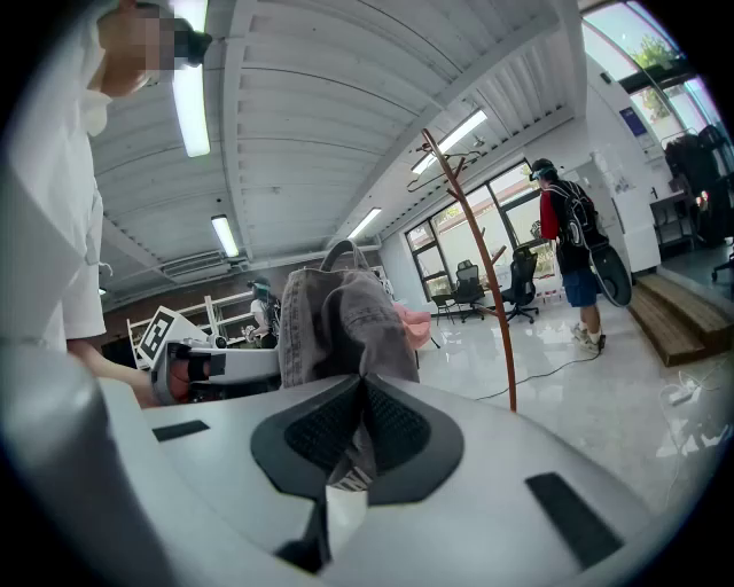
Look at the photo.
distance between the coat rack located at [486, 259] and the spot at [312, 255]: 437 centimeters
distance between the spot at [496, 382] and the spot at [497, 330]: 129 centimeters
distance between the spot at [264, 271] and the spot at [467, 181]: 517 centimeters
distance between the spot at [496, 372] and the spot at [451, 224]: 363 centimeters
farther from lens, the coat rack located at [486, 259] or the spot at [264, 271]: The spot at [264, 271]
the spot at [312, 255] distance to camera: 444 centimeters
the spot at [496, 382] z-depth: 129 centimeters
